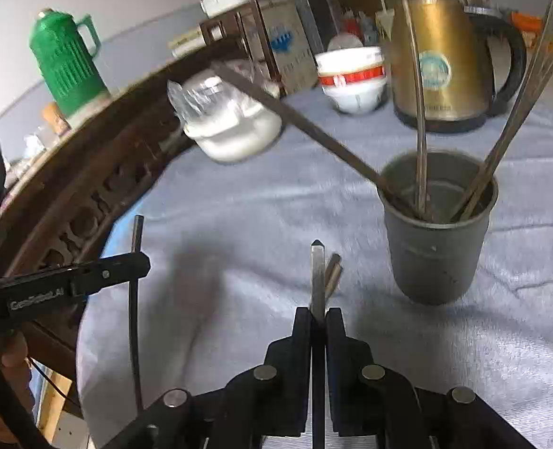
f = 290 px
How far away does the spot at pixel (412, 315) sit from the point where this was shot? (in millimetres) Approximately 211 millimeters.
what is distance of the spot at pixel (405, 357) to the camera
(in millimetres) Roughly 190 millimeters from the viewpoint.
Find the distance between the spot at pixel (400, 204) and the camera. (in millimetres) Depth: 176 millimeters.
